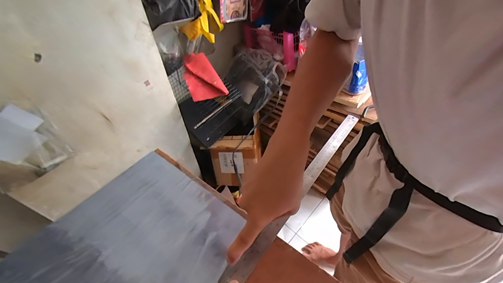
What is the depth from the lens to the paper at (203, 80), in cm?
72.9
